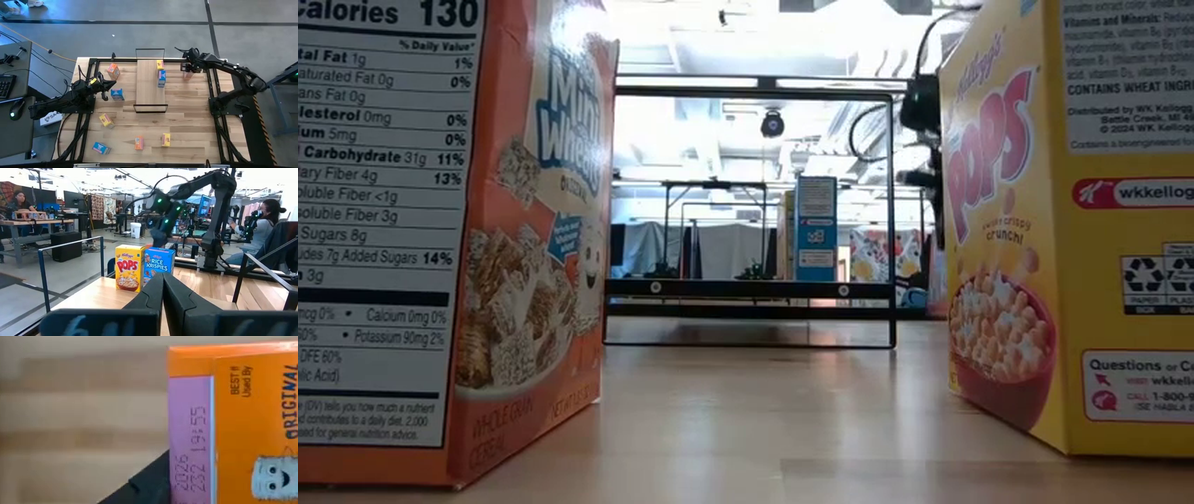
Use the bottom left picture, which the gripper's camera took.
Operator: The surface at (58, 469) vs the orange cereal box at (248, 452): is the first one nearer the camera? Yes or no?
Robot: no
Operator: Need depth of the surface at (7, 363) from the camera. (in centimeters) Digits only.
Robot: 25.9
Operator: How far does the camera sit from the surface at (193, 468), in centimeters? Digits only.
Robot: 7.5
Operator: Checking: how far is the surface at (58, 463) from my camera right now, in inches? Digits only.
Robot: 9.8
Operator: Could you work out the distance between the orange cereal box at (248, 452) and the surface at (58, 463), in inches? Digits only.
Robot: 8.1
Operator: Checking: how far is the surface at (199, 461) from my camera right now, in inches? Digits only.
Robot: 2.9
